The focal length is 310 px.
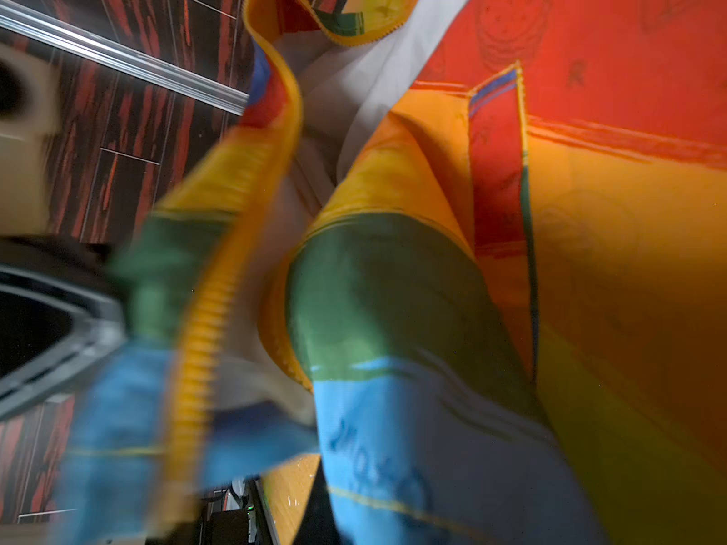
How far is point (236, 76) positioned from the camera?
2.230ft

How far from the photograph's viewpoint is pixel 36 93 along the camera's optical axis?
11.3 centimetres

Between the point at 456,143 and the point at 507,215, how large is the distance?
0.123 feet

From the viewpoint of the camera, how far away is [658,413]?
3.19 inches

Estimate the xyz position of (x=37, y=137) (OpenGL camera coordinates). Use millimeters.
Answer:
(-133, 51, -116)

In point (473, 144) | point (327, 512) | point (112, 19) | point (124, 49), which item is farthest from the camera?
point (124, 49)

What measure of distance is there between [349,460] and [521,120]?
0.111m

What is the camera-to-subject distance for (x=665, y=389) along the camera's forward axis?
0.080m

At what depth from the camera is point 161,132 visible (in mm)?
684

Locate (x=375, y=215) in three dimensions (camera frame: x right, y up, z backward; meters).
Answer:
(0.004, 0.016, -0.095)

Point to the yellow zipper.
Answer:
(204,330)

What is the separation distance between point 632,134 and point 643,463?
0.079 m

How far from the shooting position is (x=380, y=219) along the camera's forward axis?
9.4 centimetres

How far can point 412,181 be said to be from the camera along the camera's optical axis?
0.106m

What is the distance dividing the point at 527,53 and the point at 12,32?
970 millimetres

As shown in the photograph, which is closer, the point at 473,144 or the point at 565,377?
the point at 565,377

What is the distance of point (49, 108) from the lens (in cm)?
11.7

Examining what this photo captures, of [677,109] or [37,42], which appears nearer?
[677,109]
